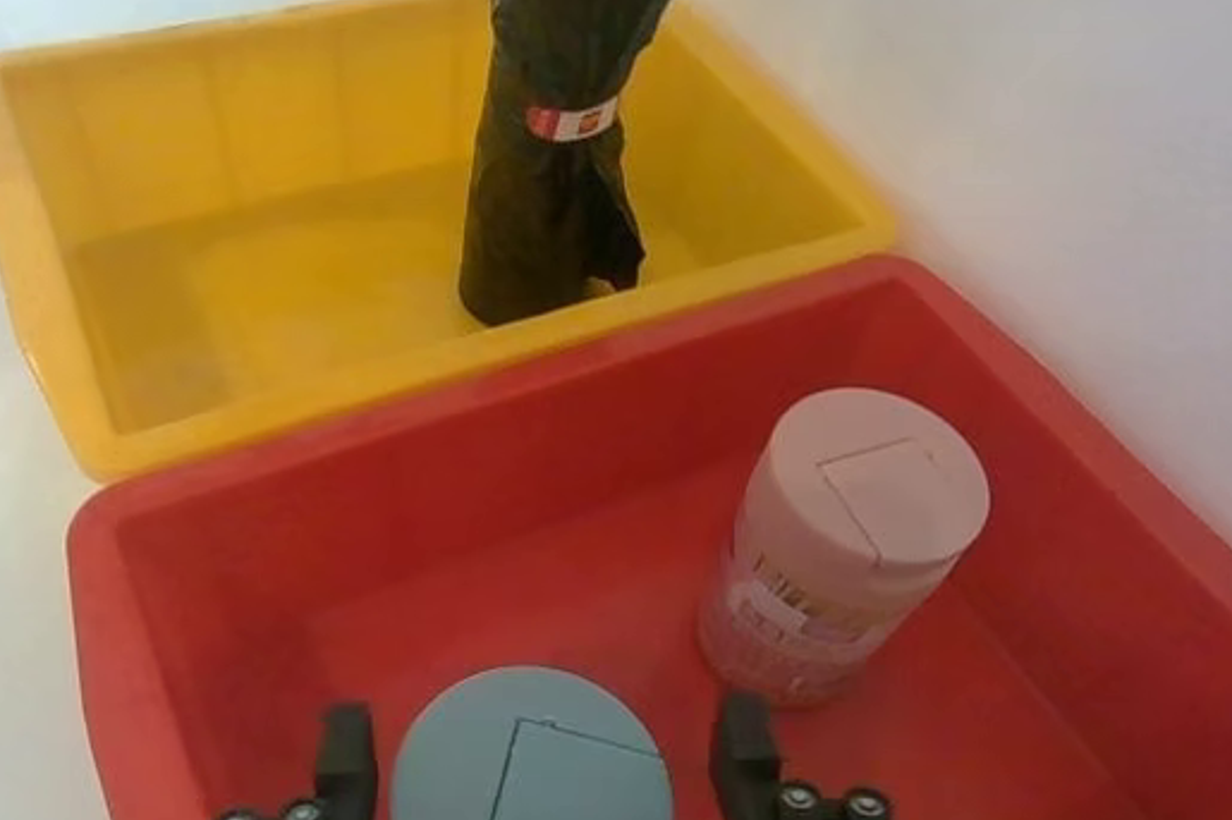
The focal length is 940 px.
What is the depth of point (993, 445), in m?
0.25
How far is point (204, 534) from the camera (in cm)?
21.4
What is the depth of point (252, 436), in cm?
21.2
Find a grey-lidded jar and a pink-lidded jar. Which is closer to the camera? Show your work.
Grey-lidded jar: at (527, 799), depth ≈ 15.7 cm
Pink-lidded jar: at (848, 546), depth ≈ 19.4 cm
Depths: 15.7 < 19.4
Closer to the camera: grey-lidded jar
